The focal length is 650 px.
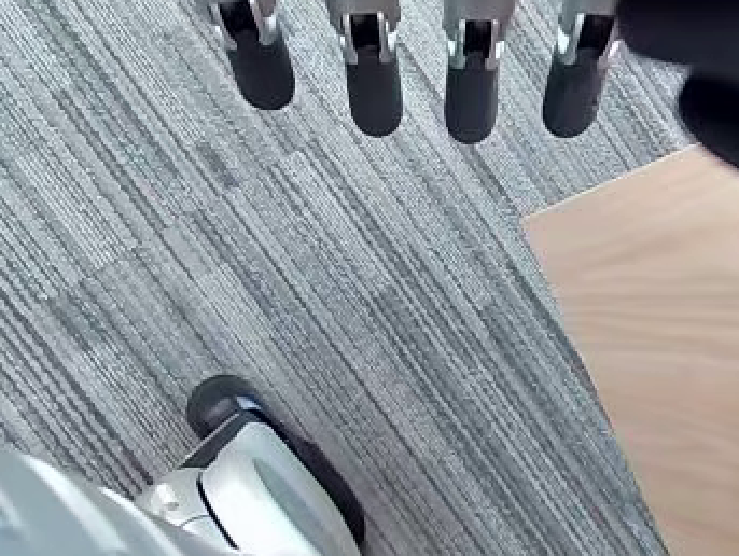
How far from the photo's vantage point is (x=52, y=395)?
0.560 meters

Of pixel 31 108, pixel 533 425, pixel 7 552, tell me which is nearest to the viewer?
pixel 7 552

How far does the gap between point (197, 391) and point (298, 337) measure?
0.095 meters

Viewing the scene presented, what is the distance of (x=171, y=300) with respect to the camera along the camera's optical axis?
0.583 m

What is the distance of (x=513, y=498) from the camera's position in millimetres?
628

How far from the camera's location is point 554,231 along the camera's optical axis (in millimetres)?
547

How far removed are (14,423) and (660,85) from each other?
2.340ft

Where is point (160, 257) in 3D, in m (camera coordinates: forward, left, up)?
(0.584, 0.176, 0.019)

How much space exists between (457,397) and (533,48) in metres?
0.378

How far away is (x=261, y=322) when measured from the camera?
597mm

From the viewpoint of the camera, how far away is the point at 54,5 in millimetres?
582

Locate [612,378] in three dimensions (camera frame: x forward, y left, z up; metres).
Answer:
(0.559, -0.215, -0.088)

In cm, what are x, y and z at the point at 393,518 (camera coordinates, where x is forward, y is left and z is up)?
(60.5, -2.4, -21.7)

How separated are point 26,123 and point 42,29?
8.3cm

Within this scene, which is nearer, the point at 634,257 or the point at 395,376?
the point at 634,257

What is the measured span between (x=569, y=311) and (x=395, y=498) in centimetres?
23.4

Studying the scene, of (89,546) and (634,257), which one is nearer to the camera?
(89,546)

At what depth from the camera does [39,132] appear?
0.572 metres

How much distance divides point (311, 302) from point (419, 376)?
12.3 cm

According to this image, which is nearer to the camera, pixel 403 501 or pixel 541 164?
pixel 403 501

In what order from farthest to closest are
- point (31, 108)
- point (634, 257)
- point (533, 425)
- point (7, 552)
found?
point (533, 425) → point (31, 108) → point (634, 257) → point (7, 552)

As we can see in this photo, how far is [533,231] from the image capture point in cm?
57.9

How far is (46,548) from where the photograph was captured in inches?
4.89
